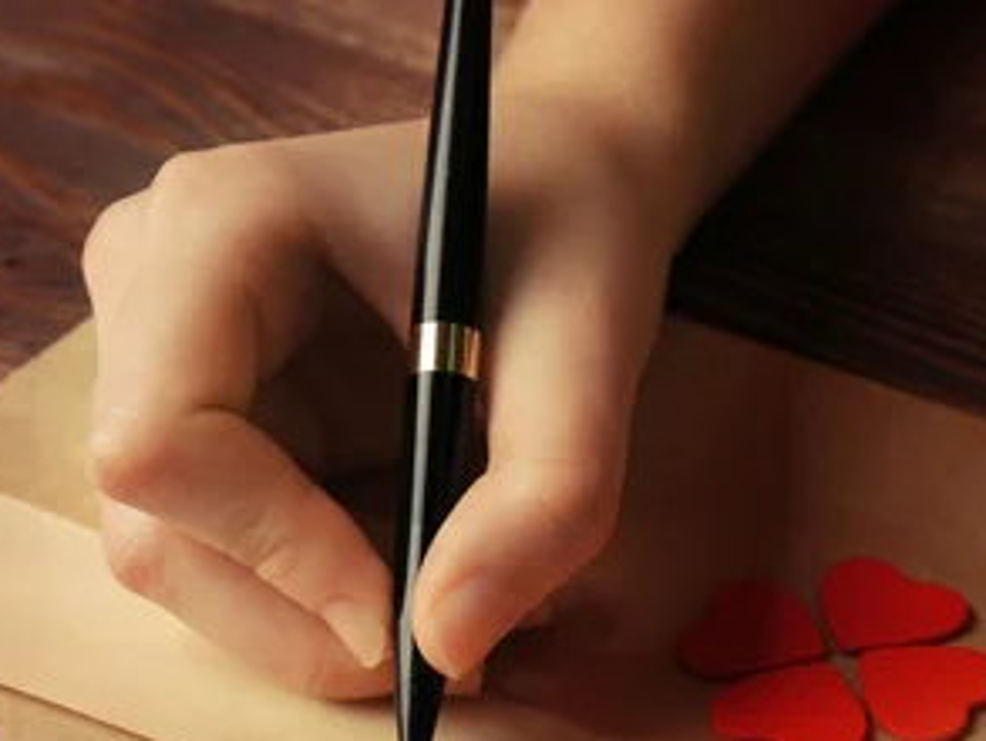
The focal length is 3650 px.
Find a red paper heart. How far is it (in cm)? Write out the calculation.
Position in the image: (792, 715)
Endpoints: (711, 705), (866, 722)
Size in the image = sqrt((866 - 711)^2 + (722 - 705)^2) = 156 px
Physical size ≈ 2.3 cm
Distance = focal length * physical size / size in the image = 3650 * 2.3 / 156 = 53.8 cm
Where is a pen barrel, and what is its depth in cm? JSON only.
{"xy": [418, 530], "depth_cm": 53.1}
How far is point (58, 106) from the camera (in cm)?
66.6
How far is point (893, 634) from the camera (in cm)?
55.9
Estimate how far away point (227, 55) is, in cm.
68.1
